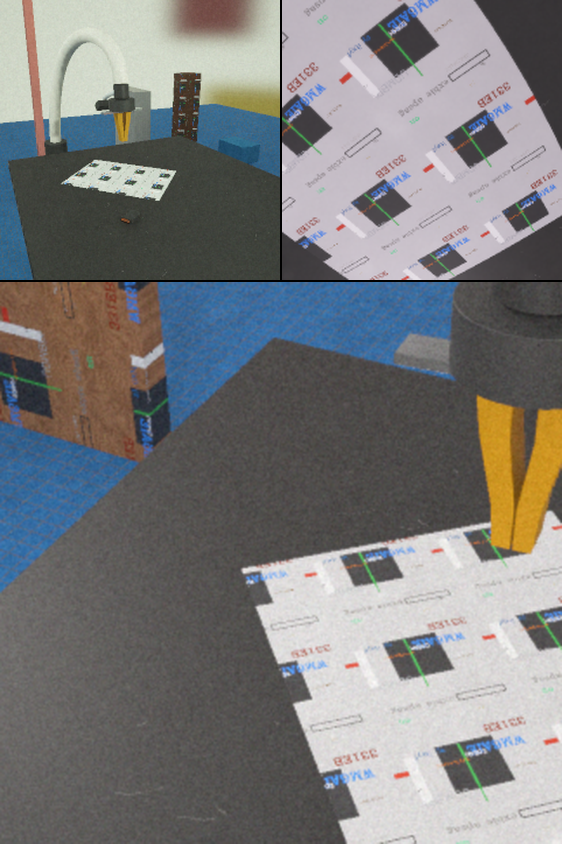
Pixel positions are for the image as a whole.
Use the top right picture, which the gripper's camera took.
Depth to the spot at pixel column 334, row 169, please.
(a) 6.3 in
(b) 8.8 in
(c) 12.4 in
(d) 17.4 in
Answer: (b) 8.8 in
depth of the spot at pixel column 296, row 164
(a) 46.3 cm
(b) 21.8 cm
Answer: (b) 21.8 cm
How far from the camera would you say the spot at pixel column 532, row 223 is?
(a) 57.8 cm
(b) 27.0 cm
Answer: (b) 27.0 cm
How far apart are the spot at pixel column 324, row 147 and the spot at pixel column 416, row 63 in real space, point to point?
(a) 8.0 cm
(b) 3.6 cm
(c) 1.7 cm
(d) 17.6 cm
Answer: (a) 8.0 cm
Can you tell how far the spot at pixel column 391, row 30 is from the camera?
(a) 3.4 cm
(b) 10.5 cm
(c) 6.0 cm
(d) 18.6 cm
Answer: (d) 18.6 cm
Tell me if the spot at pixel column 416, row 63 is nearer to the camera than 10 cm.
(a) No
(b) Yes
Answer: (a) No
